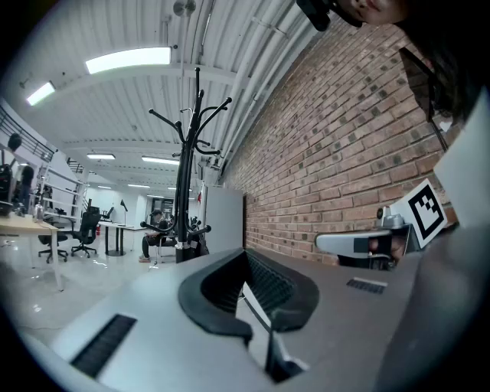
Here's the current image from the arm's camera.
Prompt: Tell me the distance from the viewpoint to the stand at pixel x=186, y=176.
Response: 41 centimeters

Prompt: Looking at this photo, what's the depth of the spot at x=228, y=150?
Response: 241 centimeters

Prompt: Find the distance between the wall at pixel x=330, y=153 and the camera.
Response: 53 centimeters

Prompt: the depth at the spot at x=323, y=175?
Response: 58 centimeters

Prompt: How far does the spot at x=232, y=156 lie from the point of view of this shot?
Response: 279 centimeters

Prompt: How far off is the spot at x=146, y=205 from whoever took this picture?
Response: 346 centimeters

